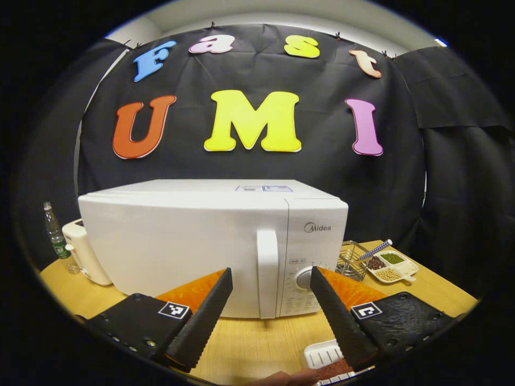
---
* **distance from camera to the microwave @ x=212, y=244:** 17.3 cm
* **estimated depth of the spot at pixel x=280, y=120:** 57.0 cm
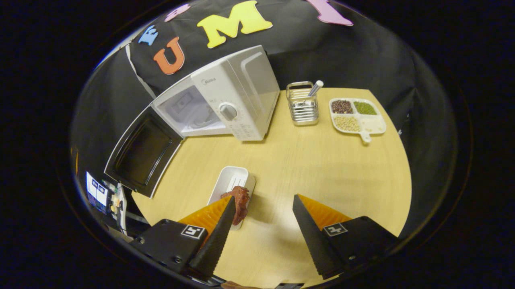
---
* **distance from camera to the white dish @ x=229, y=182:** 27.1 cm
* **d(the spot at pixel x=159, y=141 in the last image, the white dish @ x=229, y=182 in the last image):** 39.5 cm
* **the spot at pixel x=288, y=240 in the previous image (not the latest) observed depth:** 17.5 cm
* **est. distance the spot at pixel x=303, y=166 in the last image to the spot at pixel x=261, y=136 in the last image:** 13.0 cm
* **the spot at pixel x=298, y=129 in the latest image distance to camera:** 33.3 cm
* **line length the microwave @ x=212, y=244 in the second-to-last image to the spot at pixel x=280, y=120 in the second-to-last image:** 55.3 cm
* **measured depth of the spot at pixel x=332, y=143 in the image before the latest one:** 56.2 cm
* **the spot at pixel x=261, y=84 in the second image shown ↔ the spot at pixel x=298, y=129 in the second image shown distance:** 17.1 cm
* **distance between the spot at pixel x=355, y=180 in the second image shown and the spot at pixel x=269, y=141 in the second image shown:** 23.5 cm
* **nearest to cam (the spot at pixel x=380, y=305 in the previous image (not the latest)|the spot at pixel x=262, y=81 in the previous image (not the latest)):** the spot at pixel x=380, y=305 in the previous image (not the latest)
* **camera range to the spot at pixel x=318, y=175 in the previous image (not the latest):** 57.5 cm
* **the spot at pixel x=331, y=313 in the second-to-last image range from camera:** 7.8 cm
